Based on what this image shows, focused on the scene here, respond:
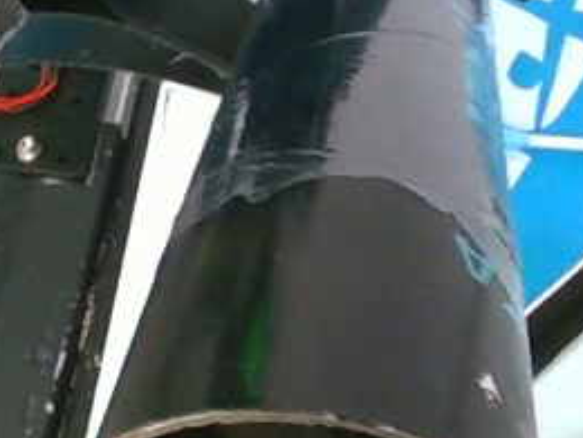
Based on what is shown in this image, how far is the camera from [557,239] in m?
0.490

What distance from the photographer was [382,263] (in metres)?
0.123

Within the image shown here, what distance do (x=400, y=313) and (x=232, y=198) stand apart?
0.123ft

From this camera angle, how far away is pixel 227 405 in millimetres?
104

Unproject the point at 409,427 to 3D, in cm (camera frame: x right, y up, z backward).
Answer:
(1.4, -2.4, -10.1)

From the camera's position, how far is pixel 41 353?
0.473m

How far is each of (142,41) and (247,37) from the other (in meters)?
0.049

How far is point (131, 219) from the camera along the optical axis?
51.1 cm

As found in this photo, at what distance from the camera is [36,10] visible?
21.1 cm

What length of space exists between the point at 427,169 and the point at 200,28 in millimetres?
130

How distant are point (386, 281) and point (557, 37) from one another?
46.8 centimetres

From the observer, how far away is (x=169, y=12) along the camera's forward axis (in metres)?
0.250

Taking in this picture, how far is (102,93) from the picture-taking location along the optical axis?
21.09 inches

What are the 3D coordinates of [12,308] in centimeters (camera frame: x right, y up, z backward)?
(-15.5, -5.0, -48.4)

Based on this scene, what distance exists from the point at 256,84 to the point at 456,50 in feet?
0.141

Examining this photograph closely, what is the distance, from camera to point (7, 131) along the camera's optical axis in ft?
1.725

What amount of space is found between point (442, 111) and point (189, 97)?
0.389 m

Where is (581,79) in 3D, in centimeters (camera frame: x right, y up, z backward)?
(17.4, 8.3, -53.4)
